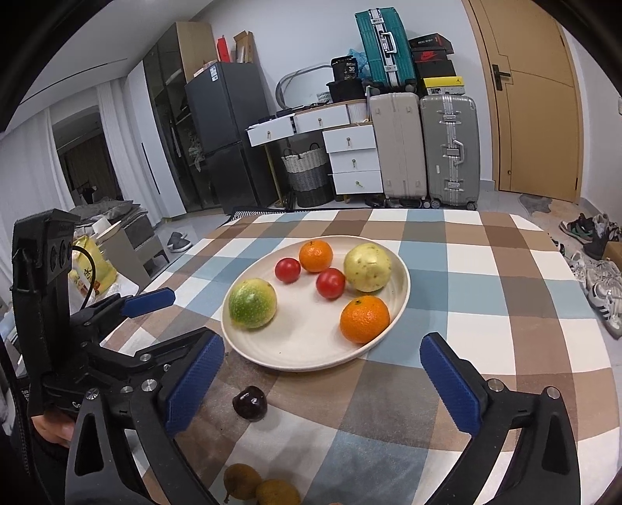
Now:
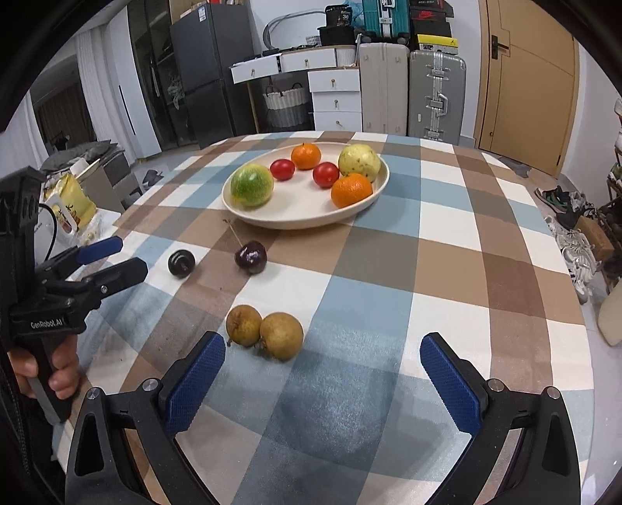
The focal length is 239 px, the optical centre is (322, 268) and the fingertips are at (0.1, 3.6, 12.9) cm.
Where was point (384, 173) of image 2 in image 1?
[402, 278]
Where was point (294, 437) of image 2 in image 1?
out of view
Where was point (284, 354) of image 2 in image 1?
out of view
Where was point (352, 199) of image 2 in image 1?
[364, 335]
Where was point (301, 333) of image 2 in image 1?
[297, 501]
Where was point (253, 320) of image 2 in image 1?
[249, 484]
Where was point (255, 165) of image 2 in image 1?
[253, 281]
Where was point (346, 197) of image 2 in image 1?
[358, 333]
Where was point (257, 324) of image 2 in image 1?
[253, 488]
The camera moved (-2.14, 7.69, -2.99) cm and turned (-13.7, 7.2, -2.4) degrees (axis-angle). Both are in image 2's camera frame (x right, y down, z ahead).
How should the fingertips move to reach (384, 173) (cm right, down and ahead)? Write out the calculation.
Same point in image 1: (402, 278)
Lens distortion: too large to triangulate
Depth by eye ≈ 27.0 cm
Right of the camera ≈ 7.6 cm
Down from the camera ≈ -11.6 cm
Offset = (right, down, depth) - fingertips = (7.6, -11.6, 27.0) - (0.1, 3.6, 12.9) = (7.5, -15.2, 14.1) cm
Is that point where the fingertips would close? no
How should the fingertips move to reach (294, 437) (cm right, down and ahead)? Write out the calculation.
Same point in image 1: out of view, so can't triangulate
Depth by eye ≈ 12.1 cm
Right of the camera ≈ -1.7 cm
Down from the camera ≈ 10.6 cm
Offset = (right, down, depth) - fingertips = (-1.7, 10.6, 12.1) - (0.1, 3.6, 12.9) = (-1.8, 7.0, -0.8) cm
Is that point where the fingertips would close? no
